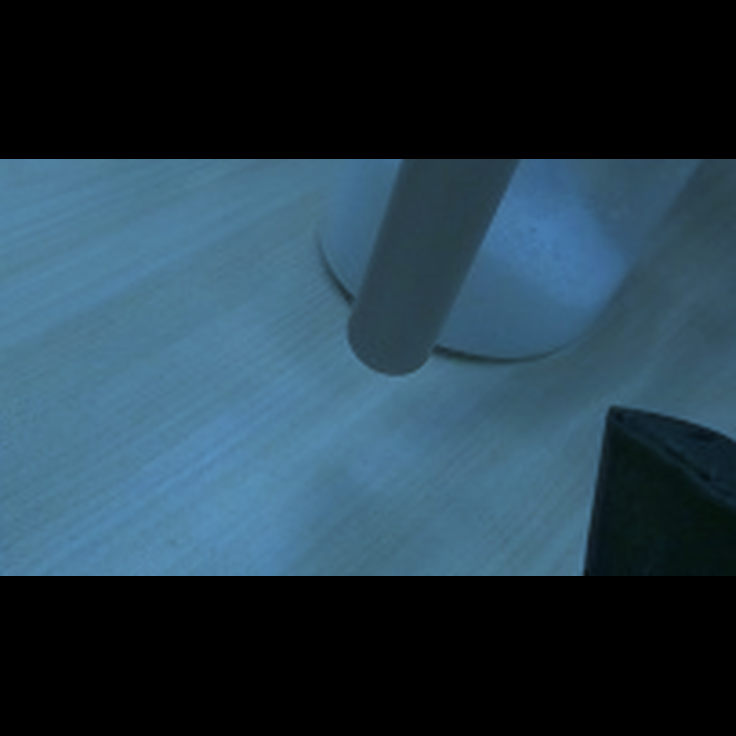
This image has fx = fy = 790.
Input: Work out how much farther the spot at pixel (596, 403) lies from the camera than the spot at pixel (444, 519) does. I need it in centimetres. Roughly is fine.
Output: 4
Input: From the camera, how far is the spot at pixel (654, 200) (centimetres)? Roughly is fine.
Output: 18
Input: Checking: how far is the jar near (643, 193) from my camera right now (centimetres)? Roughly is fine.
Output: 18
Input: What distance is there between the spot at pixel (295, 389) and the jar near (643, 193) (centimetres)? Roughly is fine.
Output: 8
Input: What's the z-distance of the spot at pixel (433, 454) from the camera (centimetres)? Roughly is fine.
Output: 18
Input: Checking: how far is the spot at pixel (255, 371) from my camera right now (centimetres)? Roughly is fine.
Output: 18
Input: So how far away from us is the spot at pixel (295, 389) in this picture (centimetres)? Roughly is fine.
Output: 18
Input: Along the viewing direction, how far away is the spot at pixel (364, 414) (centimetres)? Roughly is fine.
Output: 18
